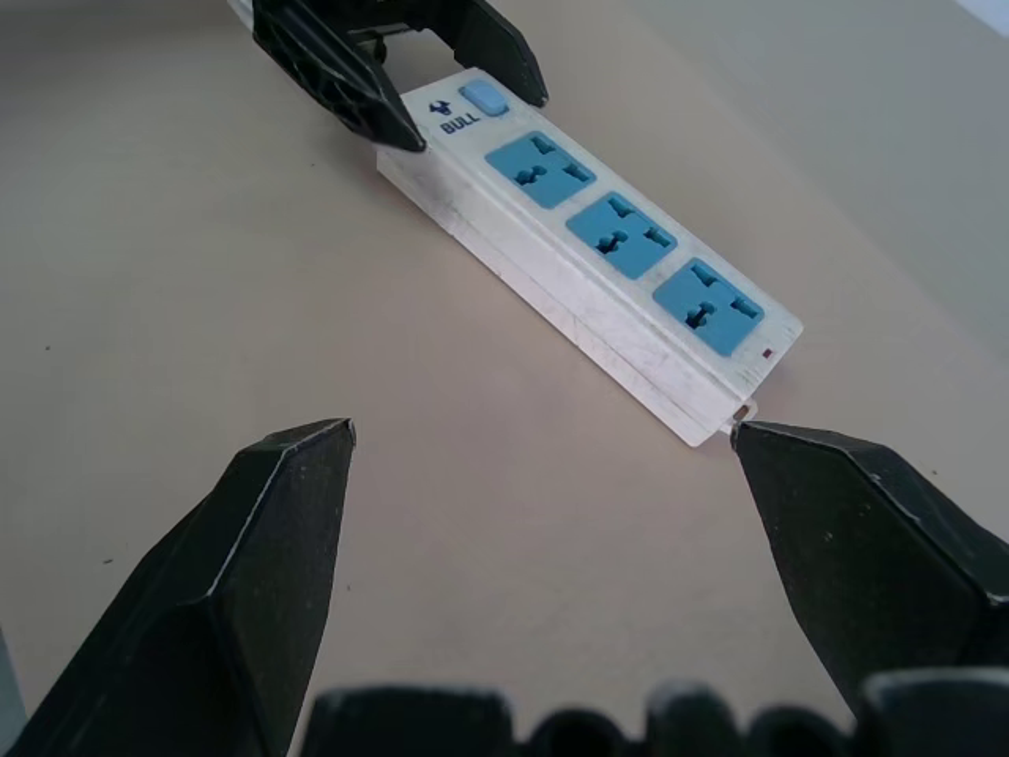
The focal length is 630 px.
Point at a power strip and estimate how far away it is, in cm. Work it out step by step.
Location: (688, 335)
Edges: (407, 93), (752, 390)
Size in the image = √((752 - 407)² + (390 - 93)²) = 455 px
Real size ≈ 16.7 cm
Depth = focal length × real size / size in the image = 630 × 16.7 / 455 = 23.1 cm
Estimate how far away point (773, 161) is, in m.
0.330
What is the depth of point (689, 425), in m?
0.222
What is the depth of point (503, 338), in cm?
23.5
